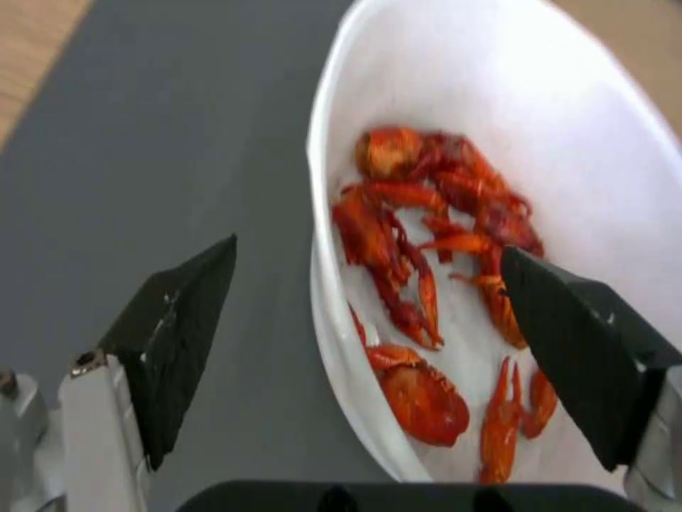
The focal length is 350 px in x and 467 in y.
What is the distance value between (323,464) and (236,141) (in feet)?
0.530

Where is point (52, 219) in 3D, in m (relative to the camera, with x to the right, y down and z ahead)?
(-0.153, -0.015, 0.182)

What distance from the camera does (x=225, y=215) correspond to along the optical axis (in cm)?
21.4

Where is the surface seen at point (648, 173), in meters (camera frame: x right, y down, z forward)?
(0.180, -0.036, 0.200)

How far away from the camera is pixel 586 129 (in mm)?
216

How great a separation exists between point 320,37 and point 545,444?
0.274 metres

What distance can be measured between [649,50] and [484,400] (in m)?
0.508

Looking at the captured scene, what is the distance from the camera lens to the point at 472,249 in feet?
0.721

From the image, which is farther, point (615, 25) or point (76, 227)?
point (615, 25)

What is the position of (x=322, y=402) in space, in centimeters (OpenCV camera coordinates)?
(-1.0, 6.3, 19.9)

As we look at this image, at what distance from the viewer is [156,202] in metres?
0.203

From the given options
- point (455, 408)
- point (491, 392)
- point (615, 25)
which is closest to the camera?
point (455, 408)

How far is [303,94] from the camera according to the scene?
10.32 inches

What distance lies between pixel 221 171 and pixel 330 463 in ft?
0.488

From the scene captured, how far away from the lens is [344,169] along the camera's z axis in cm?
21.8

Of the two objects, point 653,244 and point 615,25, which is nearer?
point 653,244

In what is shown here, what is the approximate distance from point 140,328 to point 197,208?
0.140 m

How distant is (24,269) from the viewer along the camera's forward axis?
0.562 feet

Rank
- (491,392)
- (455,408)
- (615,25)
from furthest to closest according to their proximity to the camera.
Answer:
(615,25)
(491,392)
(455,408)

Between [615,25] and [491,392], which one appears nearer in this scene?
[491,392]

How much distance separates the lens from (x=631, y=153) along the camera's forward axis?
0.672 feet

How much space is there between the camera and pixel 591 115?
0.212 meters

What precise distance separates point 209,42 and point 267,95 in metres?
0.051
